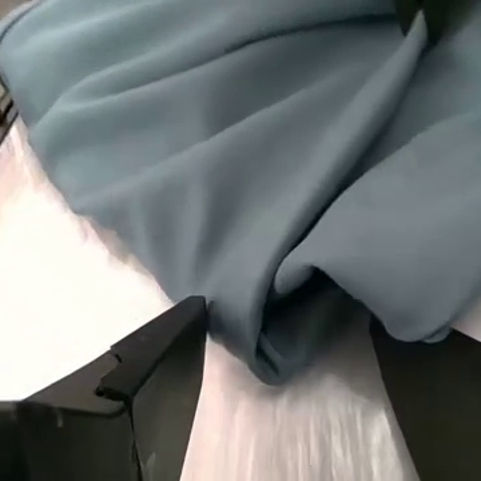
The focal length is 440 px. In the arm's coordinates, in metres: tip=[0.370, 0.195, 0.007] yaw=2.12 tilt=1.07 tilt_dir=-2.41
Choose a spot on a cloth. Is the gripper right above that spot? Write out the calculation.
Cloth: pixel (279, 341)
Going straight down, the gripper lands at: (294, 325)
Error right in the image ≈ -0.004 m
Error up in the image ≈ -0.003 m
Image right, in the arm's axes = (cos(yaw), sin(yaw)) = (cos(2.12), sin(2.12)) = (-0.522, 0.853)
Image up, in the arm's axes = (-sin(yaw), cos(yaw)) = (-0.853, -0.522)
Move = error right × image right + error up × image up = -0.004 × (-0.522, 0.853) + (-0.003) × (-0.853, -0.522) = (0.005, -0.002) m
Goal = tip + move = (0.370, 0.195) + (0.005, -0.002) = (0.375, 0.193) m
Distance to move = √(0.005² + (-0.002)²) = 0.005 m
Lined up (within 0.02 m)? 0.005 < 0.02, so yes
